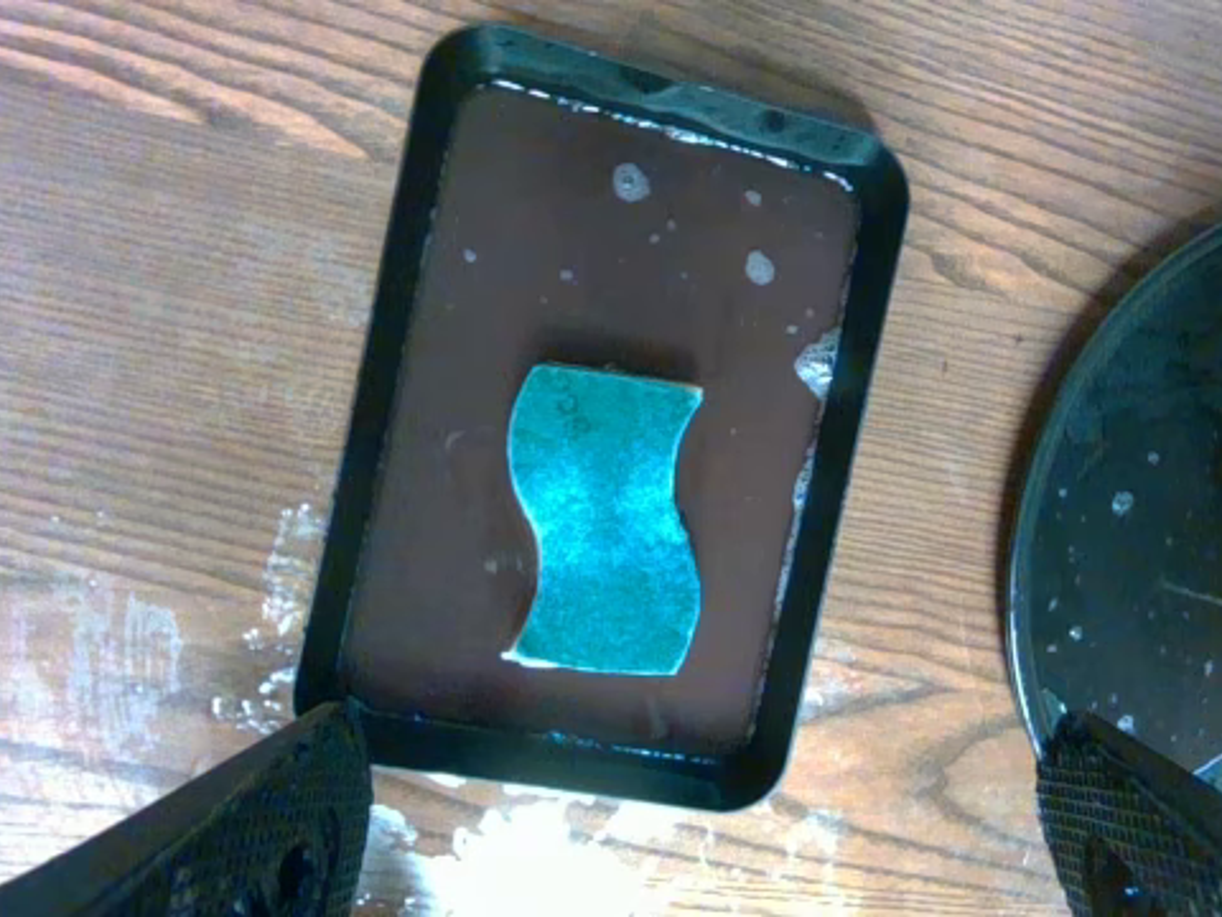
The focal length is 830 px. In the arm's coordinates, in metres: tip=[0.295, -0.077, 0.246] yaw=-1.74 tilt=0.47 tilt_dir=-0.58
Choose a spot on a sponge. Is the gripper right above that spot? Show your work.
Sponge: at (612, 523)
Spot straight below the gripper: (581, 523)
Offset right in the image ≈ 0.012 m
Offset up in the image ≈ 0.000 m
Image right, in the arm's axes = (cos(yaw), sin(yaw)) = (cos(-1.74), sin(-1.74)) = (-0.168, -0.986)
Image up, in the arm's axes = (-sin(yaw), cos(yaw)) = (0.986, -0.168)
Move = offset right · image right + offset up · image up = 0.012 · (-0.168, -0.986) + 0.000 · (0.986, -0.168) = (-0.002, -0.012) m
Goal = tip + move = (0.295, -0.077) + (-0.002, -0.012) = (0.293, -0.089) m
Distance to move = √((-0.002)² + (-0.012)²) = 0.012 m
Lined up (within 0.02 m)? 0.012 < 0.02, so yes
